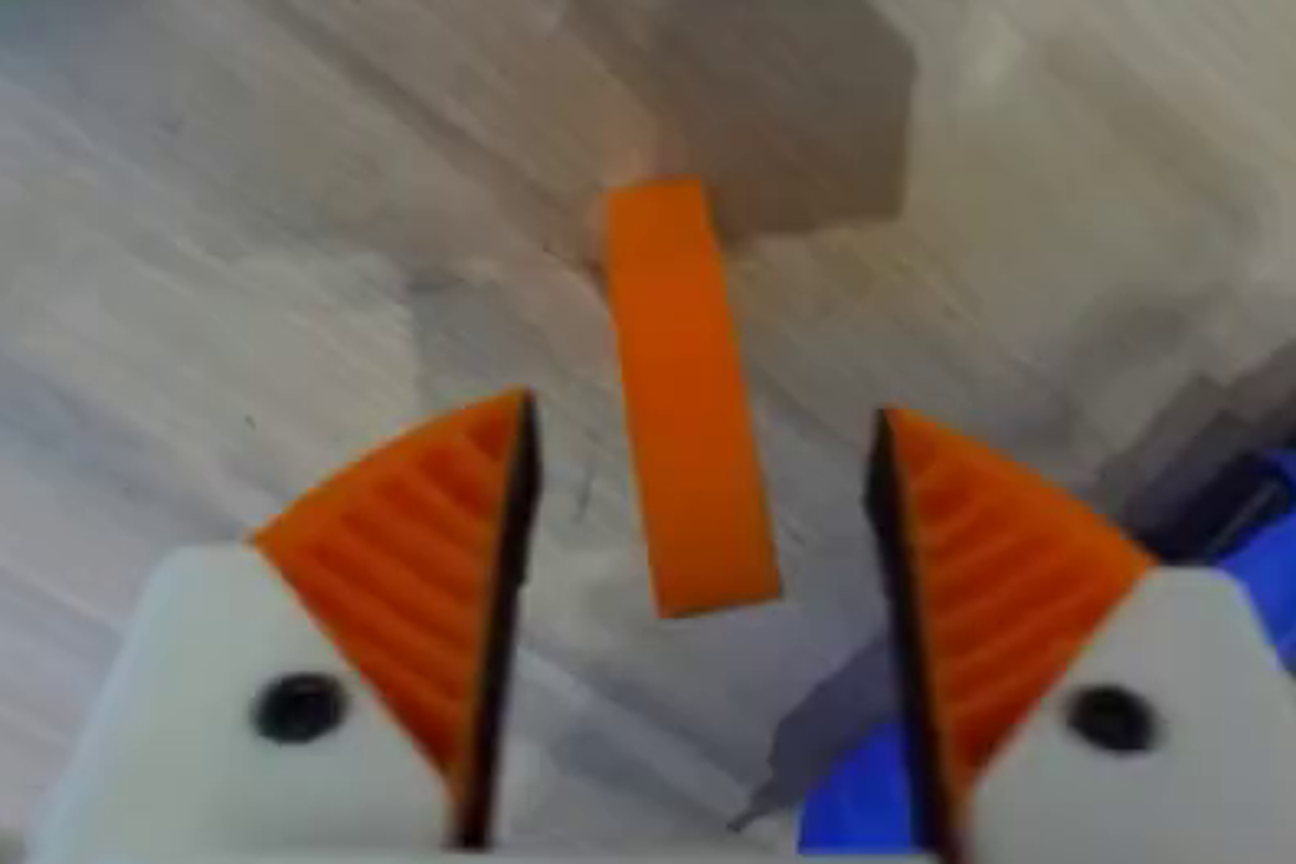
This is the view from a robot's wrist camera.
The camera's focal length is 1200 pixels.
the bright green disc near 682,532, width No bright green disc in view, so I can't say.
need width of the wedge near 682,394 About 0.8 in across.
